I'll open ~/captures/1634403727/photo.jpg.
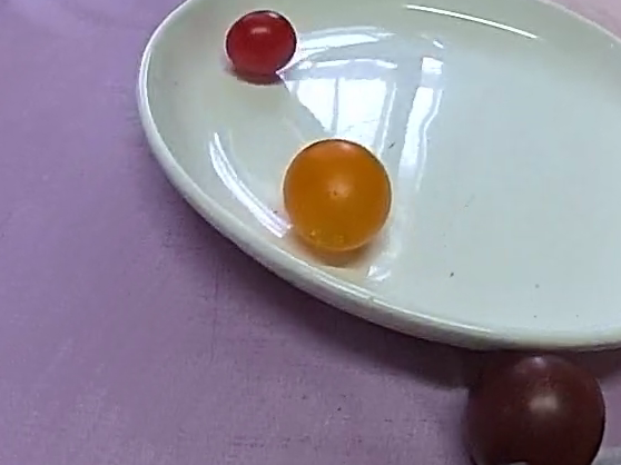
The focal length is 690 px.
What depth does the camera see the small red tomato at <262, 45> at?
27.9 cm
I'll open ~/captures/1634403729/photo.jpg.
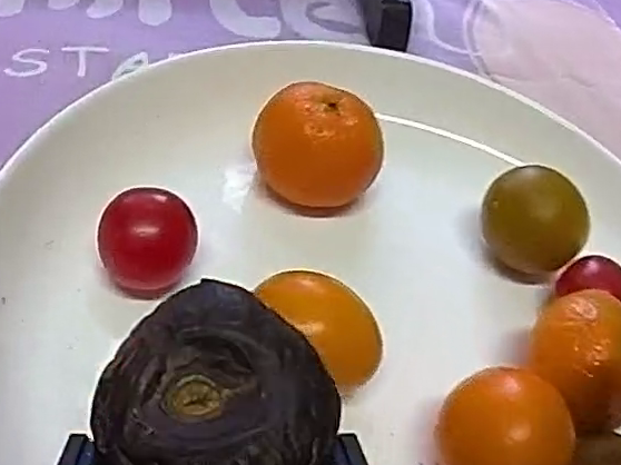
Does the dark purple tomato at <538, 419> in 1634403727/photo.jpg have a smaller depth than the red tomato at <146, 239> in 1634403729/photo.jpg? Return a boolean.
True
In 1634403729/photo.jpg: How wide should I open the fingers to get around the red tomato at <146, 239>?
3.0 cm
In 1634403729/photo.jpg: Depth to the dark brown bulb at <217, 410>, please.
11.0 cm
